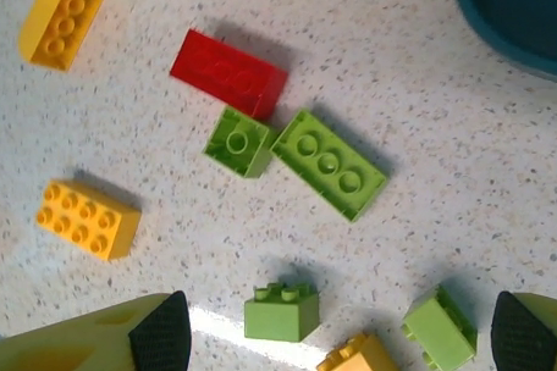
Q1. Between the yellow lego at (66, 5) and the small green lego at (283, 314), which has the smaller pixel column number, counting from the image's left edge: the small green lego at (283, 314) or the yellow lego at (66, 5)?
A1. the yellow lego

Q2. In a left-right flipped copy of this picture, which side would the yellow lego at (66, 5) be on relative to the red lego at (215, 67), right or left?
A2. right

Q3. With pixel rows counted downward from the top edge, which has the larger row number, the small green lego at (283, 314) or the yellow lego at (66, 5)?
A3. the small green lego

